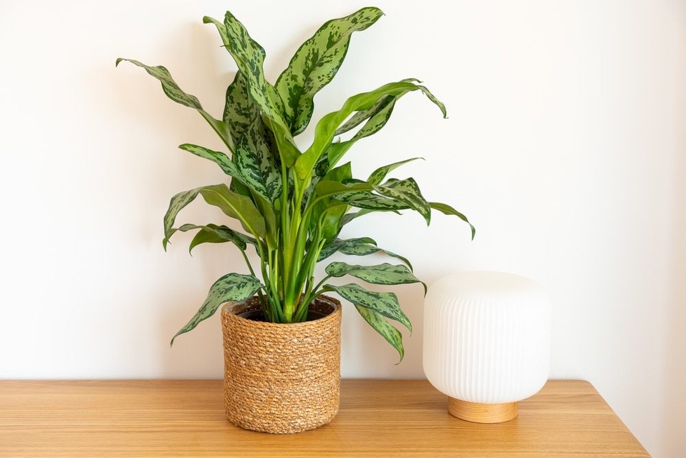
[INFO] the potted plant at (x=295, y=213) width: 0.60 metres
[INFO] the lamp base ring length: 0.11 metres
[INFO] Euclidean the green leaf at (x=343, y=115)–the lamp base ring at (x=481, y=411): 0.51 metres
[INFO] the woven basket planter est. width: 0.19 metres
